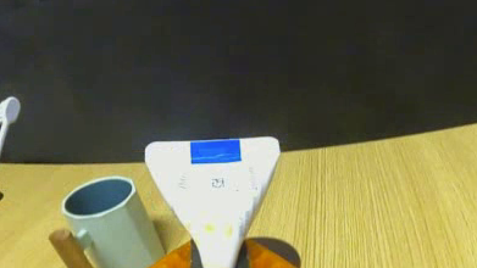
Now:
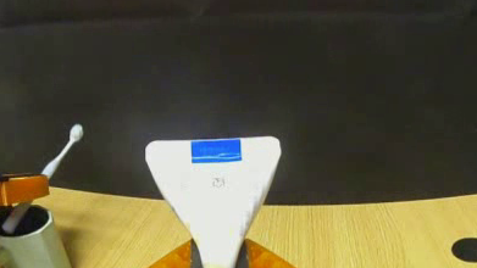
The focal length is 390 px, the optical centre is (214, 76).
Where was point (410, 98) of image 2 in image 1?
out of view
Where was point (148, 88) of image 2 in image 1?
[211, 33]
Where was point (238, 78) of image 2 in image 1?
[306, 7]
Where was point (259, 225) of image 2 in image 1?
[350, 165]
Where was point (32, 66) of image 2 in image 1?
[80, 33]
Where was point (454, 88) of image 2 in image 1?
out of view
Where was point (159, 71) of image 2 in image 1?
[220, 12]
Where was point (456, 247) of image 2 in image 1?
out of view
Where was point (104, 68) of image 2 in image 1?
[160, 20]
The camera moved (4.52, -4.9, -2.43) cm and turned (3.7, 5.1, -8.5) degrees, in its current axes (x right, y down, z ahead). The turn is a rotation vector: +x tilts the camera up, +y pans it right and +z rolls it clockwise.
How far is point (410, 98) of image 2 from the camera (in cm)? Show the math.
Match in image 1: out of view, so can't triangulate
Depth ~ 40.7 cm
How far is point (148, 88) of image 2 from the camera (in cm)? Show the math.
Match in image 1: (211, 33)
Lens distortion: too large to triangulate
Depth ~ 49.0 cm
